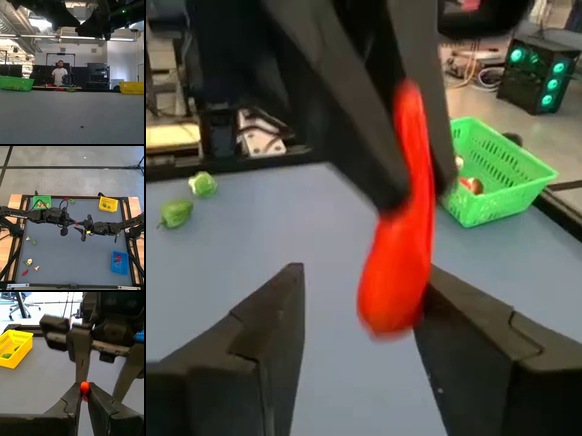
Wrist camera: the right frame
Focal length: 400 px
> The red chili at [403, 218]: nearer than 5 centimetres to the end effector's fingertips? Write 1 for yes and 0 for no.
1
